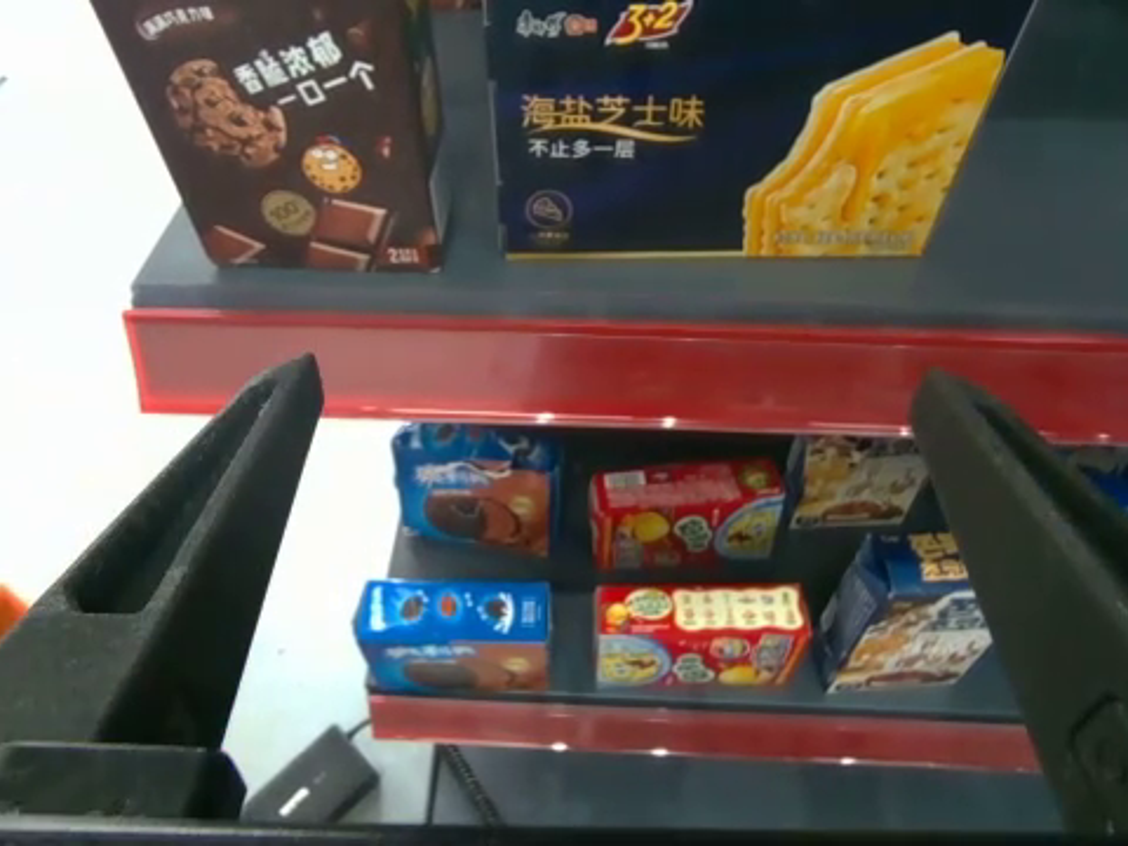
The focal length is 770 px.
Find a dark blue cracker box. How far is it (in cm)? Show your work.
Position in the image: (724, 128)
Edges: (494, 129), (974, 129)
Apparent span = 974 - 494 = 480 px
Actual span ≈ 15.7 cm
Distance = focal length * actual span / apparent span = 770 * 15.7 / 480 = 25.2 cm
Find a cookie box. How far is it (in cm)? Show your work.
Position in the image: (452, 635)
Edges: (356, 636), (548, 636)
Apparent span = 548 - 356 = 192 px
Actual span ≈ 13.4 cm
Distance = focal length * actual span / apparent span = 770 * 13.4 / 192 = 53.7 cm
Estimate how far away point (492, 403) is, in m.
0.296
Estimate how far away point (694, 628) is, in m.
0.523
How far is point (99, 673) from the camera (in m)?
0.073
